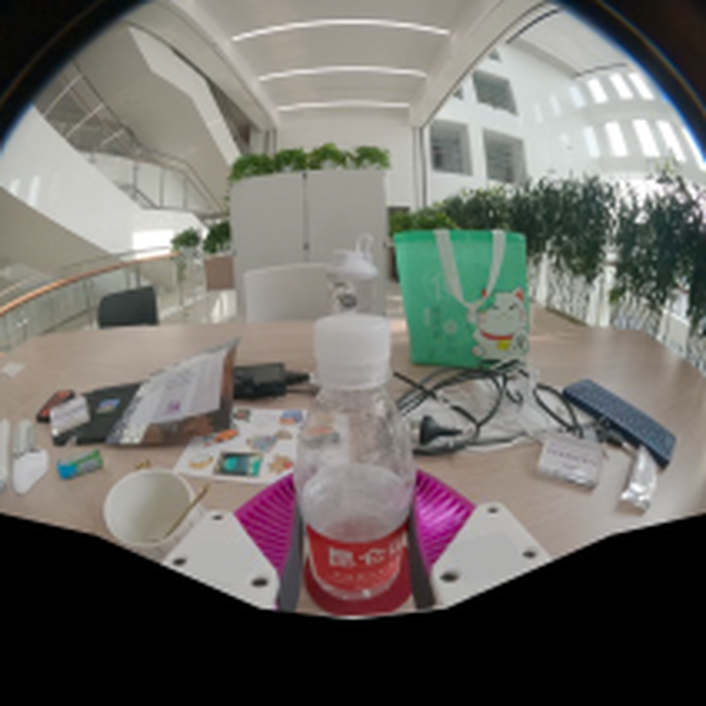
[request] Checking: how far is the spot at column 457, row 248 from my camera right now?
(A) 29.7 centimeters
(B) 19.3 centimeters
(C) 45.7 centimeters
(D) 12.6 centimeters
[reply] C
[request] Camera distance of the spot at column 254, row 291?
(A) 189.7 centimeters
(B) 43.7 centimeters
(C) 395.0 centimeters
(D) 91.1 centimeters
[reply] D
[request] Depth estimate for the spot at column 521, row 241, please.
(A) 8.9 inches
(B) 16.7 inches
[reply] B
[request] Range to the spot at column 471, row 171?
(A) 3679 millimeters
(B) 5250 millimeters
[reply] B
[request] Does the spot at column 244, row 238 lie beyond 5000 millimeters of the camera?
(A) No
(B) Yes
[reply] A
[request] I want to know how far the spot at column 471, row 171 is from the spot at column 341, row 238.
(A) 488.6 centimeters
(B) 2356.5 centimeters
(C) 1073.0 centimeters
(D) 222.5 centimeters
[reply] A
